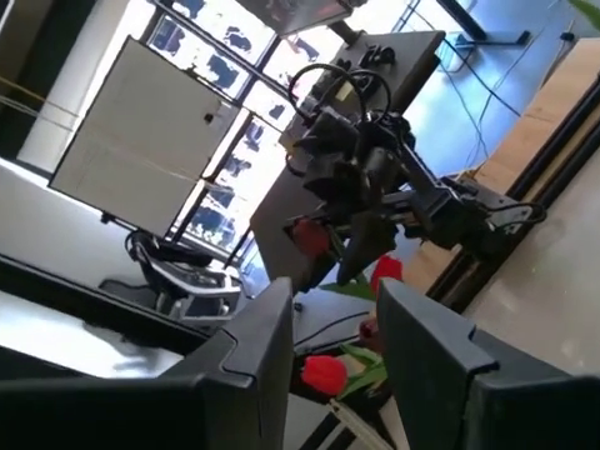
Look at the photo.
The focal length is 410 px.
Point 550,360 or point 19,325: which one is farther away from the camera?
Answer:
point 19,325
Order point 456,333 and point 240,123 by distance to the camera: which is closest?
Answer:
point 456,333
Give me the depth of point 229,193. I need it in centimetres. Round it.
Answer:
342
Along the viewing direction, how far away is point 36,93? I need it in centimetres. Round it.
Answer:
310
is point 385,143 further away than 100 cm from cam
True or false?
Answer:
false
